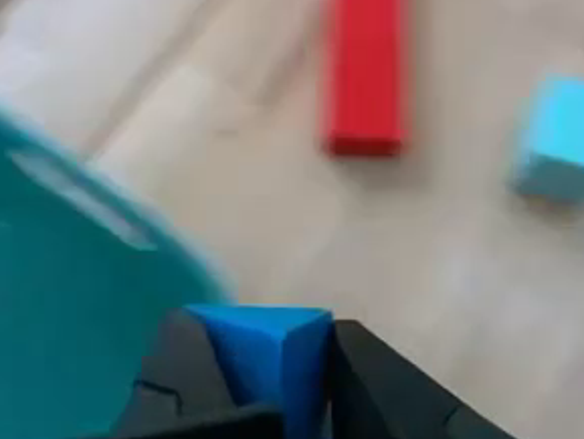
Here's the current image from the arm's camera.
**Is the point at (287, 369) nearer to the camera than the point at (106, 59), or the other way round?**
The point at (287, 369)

**Is the point at (449, 140) further back in the scene than the blue block @ (269, 353)? Return a boolean.**
True

**Which of these is closer to the viewer: the point at (158, 268) or the point at (534, 286)?**
The point at (158, 268)

